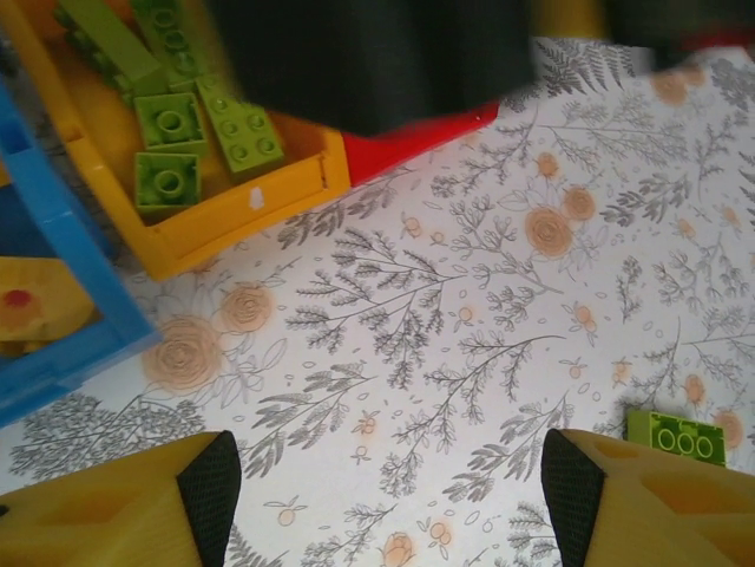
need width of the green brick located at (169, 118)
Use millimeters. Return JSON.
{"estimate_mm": 31}
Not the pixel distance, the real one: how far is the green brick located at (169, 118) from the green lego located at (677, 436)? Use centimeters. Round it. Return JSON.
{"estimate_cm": 37}
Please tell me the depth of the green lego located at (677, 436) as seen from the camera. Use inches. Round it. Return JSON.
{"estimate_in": 12}
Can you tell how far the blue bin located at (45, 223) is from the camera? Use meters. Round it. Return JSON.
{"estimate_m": 0.15}
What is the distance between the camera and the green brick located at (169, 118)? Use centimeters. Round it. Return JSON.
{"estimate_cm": 26}
